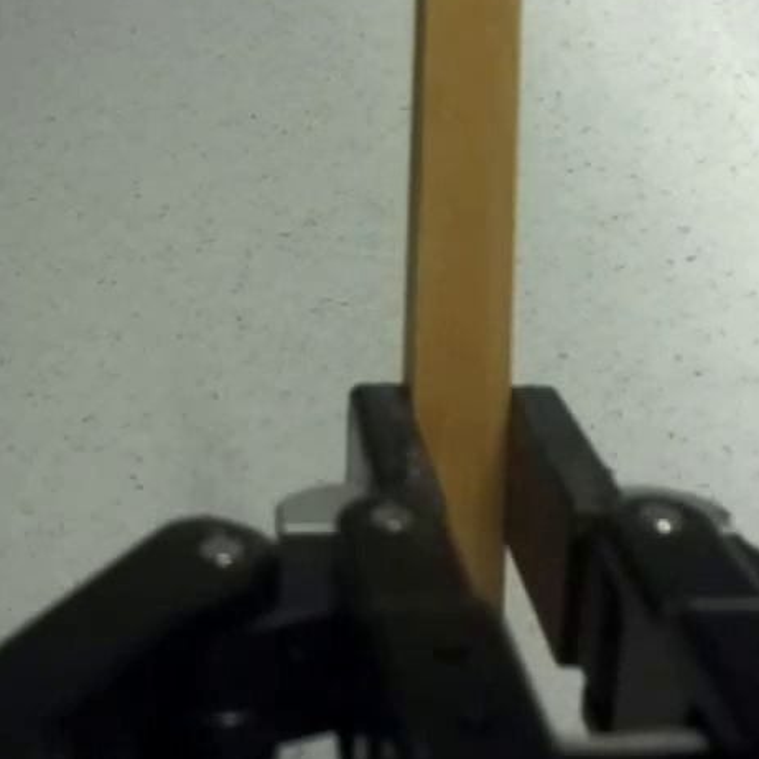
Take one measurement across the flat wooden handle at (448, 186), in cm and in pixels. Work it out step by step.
Real size ≈ 1.4 cm
Edge pixels: (410, 185), (516, 188)
Apparent size = sqrt((516 - 410)^2 + (188 - 185)^2) = 106 px
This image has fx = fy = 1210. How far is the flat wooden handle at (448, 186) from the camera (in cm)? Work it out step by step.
Distance = focal length * real size / apparent size = 1210 * 1.4 / 106 = 16.0 cm
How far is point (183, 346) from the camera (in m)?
0.376
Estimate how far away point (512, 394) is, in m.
0.161
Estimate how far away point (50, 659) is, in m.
0.104
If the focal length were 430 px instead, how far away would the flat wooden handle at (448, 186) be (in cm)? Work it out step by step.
Distance = focal length * real size / apparent size = 430 * 1.4 / 106 = 5.7 cm
